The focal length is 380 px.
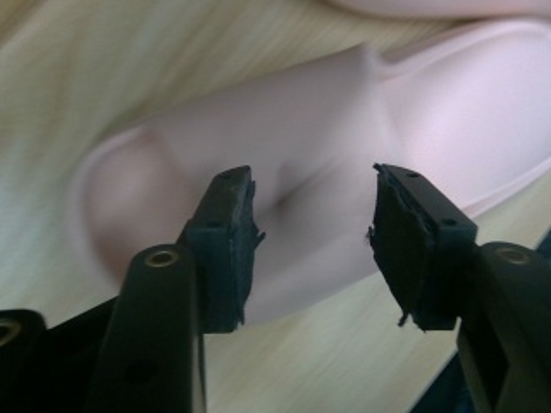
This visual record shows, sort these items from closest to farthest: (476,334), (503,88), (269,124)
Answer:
(476,334) < (269,124) < (503,88)

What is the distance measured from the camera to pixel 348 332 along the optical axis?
0.199 m

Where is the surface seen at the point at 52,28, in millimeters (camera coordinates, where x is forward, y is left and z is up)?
(177, 103, 83)

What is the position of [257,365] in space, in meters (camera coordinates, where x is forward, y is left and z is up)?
(0.193, 0.009, -0.082)

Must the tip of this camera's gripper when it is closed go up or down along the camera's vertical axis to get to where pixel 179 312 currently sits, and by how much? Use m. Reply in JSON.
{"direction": "down", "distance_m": 0.022}

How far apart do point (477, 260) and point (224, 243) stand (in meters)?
0.054

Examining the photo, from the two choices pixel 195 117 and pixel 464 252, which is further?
pixel 195 117

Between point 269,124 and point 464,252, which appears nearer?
point 464,252

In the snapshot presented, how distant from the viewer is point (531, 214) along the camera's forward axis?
0.210 m

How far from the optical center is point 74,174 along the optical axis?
180 mm

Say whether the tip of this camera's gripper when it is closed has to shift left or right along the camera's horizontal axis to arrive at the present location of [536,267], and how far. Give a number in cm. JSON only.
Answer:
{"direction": "right", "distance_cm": 4.2}

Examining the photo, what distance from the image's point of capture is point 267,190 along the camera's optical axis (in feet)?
0.604

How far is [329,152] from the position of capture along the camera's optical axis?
18.0 cm

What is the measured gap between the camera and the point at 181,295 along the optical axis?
6.8cm

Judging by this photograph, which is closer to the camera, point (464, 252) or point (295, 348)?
point (464, 252)

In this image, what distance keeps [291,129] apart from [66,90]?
107mm

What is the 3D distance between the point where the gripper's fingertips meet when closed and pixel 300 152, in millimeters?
76

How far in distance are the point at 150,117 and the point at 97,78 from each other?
0.099ft

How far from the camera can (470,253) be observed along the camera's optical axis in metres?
0.079

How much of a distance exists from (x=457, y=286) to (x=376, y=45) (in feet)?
0.508

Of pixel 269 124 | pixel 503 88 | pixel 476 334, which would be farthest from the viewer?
pixel 503 88

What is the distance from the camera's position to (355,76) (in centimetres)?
18.0

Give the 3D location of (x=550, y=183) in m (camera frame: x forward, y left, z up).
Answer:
(0.211, -0.162, 0.014)

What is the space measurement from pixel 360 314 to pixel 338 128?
0.325 feet

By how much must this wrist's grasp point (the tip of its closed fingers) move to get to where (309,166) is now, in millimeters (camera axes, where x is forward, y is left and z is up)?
(74, -7, 15)

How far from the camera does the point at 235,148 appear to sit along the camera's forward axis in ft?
0.590
